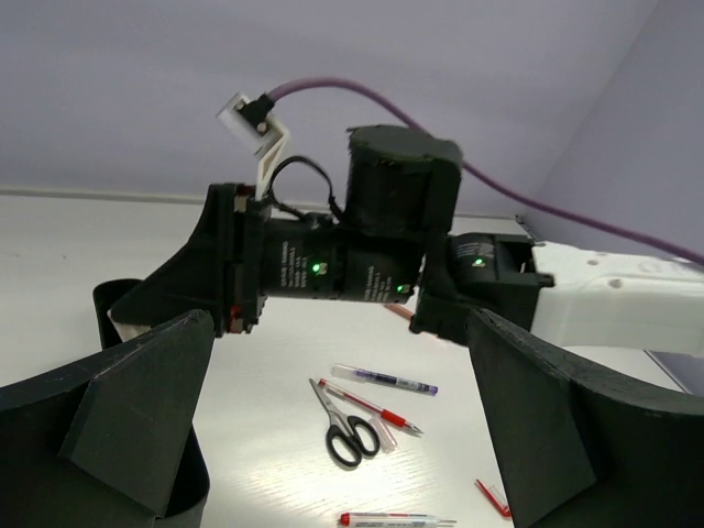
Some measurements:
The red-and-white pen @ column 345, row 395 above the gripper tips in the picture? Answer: no
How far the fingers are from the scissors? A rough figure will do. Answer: 376 mm
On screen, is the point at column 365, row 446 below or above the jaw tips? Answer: below
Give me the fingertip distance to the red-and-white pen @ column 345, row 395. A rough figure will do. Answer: 394 mm
